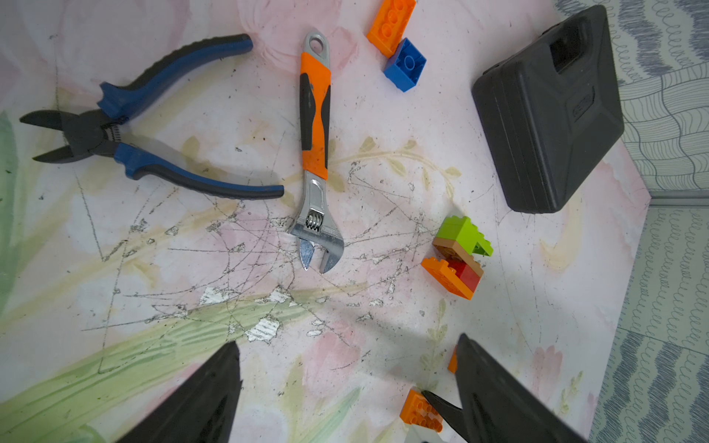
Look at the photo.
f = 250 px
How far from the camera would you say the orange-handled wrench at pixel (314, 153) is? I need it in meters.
0.220 meters.
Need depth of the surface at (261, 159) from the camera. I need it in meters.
0.213 meters.
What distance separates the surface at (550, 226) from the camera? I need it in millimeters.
424 millimeters.
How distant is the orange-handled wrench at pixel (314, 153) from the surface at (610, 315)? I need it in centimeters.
74.5 centimeters.
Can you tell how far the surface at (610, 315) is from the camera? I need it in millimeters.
552 millimeters.
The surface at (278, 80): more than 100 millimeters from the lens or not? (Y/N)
Y.
